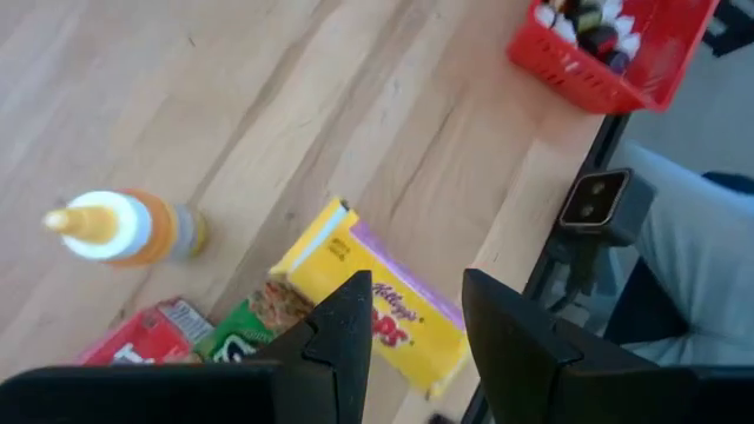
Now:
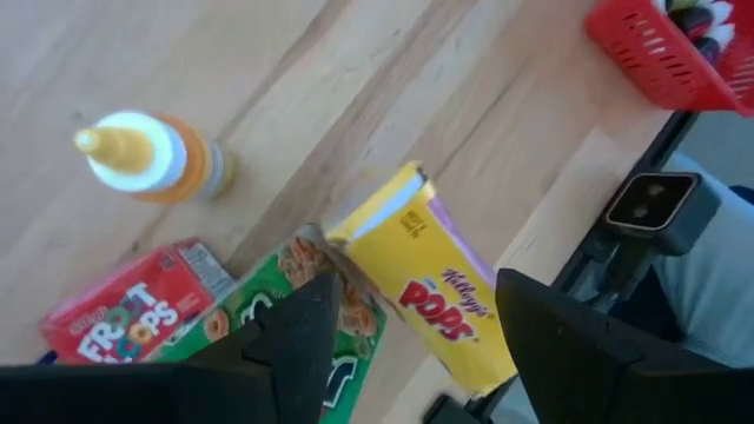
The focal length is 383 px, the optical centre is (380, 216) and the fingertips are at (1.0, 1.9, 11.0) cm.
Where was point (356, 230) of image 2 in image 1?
[293, 262]
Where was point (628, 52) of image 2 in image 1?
[549, 71]
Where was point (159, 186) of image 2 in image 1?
[128, 251]
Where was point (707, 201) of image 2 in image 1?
[641, 192]
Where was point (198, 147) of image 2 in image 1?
[163, 212]
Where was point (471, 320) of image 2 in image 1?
[404, 326]
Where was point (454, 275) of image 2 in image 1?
[382, 287]
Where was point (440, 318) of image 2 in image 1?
[377, 328]
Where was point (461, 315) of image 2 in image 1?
[394, 322]
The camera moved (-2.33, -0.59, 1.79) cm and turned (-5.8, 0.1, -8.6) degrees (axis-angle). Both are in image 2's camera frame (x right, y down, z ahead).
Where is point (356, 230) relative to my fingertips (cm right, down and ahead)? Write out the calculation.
Match in image 1: (293, 262)
Lens distortion: small
With the camera's turn undone = (293, 262) rotated by (5.8, -0.1, 8.6) degrees = (290, 210)
Disparity in x = 290 − 356 = -66 px
Pixels from centre = 290 − 380 = -90 px
Depth = (focal length × move right − pixels from centre × move ahead) ÷ disparity = (383 × (-2.33) − (-90) × 1.79) ÷ (-66) = (-892.39 − (-161.1)) ÷ (-66) = -731.29 ÷ (-66) = 11.1 cm
Right of the camera = (x − centre x) × depth ÷ focal length = (356 − 380) × 11.1 ÷ 383 = -0.7 cm
Down from the camera = (y − centre y) × depth ÷ focal length = (230 − 216) × 11.1 ÷ 383 = 0.4 cm
Offset = (right, down, depth) − fingertips = (-0.7, 0.4, 11.1) − (1.0, 1.9, 11.0) = (-1.7, -1.5, 0.1) cm
Is that point where the fingertips would close? maybe
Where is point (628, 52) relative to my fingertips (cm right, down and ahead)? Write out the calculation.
Match in image 1: (549, 71)
Lens distortion: small
With the camera's turn undone = (549, 71) rotated by (5.8, -0.1, 8.6) degrees = (579, 54)
Disparity in x = 579 − 628 = -49 px
Pixels from centre = 579 − 380 = 199 px
Depth = (focal length × move right − pixels from centre × move ahead) ÷ disparity = (383 × (-2.33) − 199 × 1.79) ÷ (-49) = (-892.39 − 356.21) ÷ (-49) = -1248.6 ÷ (-49) = 25.5 cm
Right of the camera ≈ 16.8 cm
Down from the camera ≈ -11.1 cm
Offset = (right, down, depth) − fingertips = (16.8, -11.1, 25.5) − (1.0, 1.9, 11.0) = (15.8, -13.0, 14.5) cm
Is that point where the fingertips would close? no
